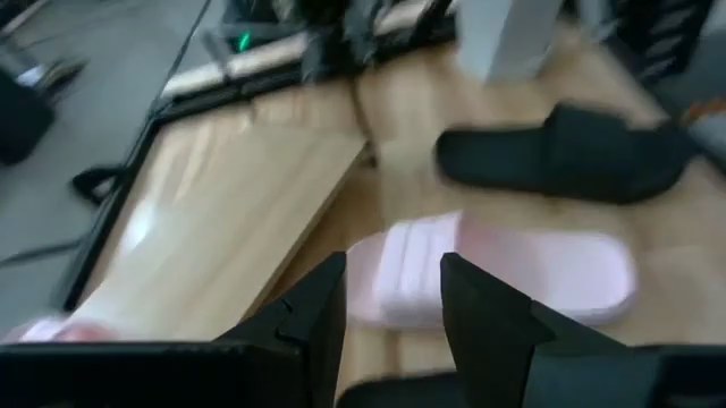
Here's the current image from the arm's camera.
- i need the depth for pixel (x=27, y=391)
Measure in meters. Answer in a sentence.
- The range from the camera to pixel (x=27, y=391) is 0.035 meters.
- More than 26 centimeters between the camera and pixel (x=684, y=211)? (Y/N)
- Y.
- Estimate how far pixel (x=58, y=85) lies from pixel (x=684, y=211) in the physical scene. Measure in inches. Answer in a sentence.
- Going straight from pixel (x=684, y=211) to pixel (x=58, y=85) covers 194.1 inches.
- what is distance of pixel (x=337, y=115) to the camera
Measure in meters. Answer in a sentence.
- Looking through the camera, pixel (x=337, y=115) is about 0.581 meters away.
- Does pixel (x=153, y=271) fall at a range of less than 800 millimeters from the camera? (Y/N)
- Y.
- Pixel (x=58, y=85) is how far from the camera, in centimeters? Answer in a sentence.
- Along the camera's viewing axis, pixel (x=58, y=85) is 368.2 centimeters out.
